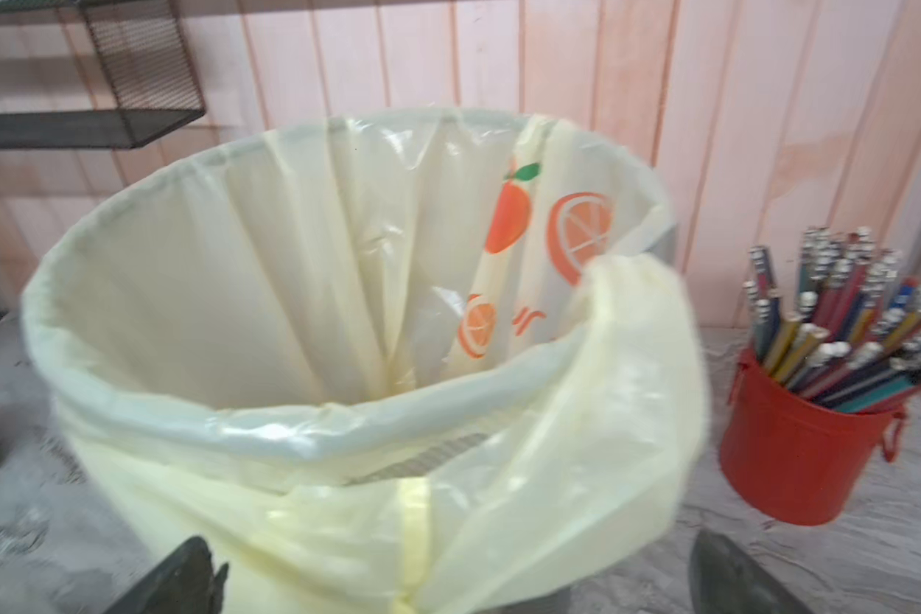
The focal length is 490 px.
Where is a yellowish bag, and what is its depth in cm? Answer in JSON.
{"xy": [249, 324], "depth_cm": 28.8}
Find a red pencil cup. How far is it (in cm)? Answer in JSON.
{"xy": [794, 450], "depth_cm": 35.8}
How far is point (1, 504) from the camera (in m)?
0.45
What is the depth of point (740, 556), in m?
0.08
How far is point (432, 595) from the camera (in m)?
0.14
